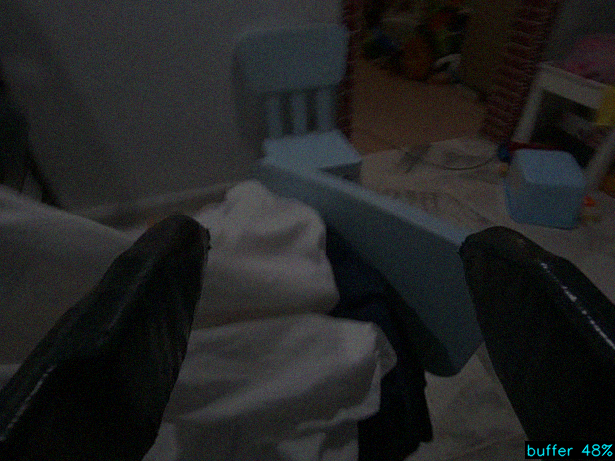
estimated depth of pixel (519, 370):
8 cm
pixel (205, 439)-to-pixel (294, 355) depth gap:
4 cm
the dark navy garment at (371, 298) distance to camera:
40 cm
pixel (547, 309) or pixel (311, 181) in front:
pixel (547, 309)
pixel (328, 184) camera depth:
47 cm
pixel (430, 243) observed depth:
40 cm
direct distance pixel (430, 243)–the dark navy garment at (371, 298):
8 cm
